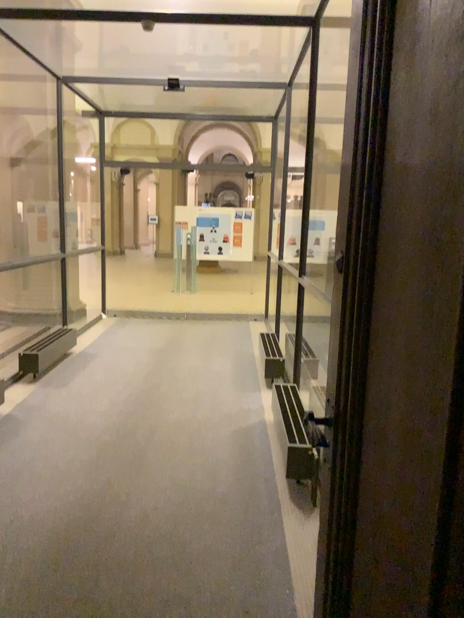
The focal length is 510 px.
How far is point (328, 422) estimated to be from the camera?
4.78 feet

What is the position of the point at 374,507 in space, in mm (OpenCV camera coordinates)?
(311, 444, 1111)

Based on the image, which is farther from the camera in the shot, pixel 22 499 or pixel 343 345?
pixel 22 499

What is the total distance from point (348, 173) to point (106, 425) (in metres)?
3.21

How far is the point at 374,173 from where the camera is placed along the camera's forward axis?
1121 millimetres

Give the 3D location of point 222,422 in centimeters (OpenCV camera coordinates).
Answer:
(-7, 97, 415)

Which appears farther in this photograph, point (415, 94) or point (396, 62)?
point (396, 62)

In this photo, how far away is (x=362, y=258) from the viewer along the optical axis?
1.18 metres

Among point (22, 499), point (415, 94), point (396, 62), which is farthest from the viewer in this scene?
point (22, 499)

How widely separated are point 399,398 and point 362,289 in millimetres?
286

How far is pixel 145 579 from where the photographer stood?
2307 millimetres

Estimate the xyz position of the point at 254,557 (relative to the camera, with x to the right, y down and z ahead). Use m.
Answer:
(0.11, 1.23, 2.48)

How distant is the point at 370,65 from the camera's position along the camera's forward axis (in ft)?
3.74

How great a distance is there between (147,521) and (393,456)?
2095 mm

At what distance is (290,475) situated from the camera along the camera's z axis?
10.4 ft

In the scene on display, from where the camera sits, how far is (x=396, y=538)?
3.22 feet

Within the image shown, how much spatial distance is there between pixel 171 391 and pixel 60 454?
56.6 inches

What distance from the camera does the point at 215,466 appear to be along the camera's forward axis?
342 centimetres

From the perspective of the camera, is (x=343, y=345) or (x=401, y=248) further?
(x=343, y=345)

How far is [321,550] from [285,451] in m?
1.75

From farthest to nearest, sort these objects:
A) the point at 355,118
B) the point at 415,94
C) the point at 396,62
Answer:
the point at 355,118, the point at 396,62, the point at 415,94

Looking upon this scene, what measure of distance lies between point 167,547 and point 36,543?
645 mm

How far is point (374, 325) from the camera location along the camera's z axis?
3.70 feet
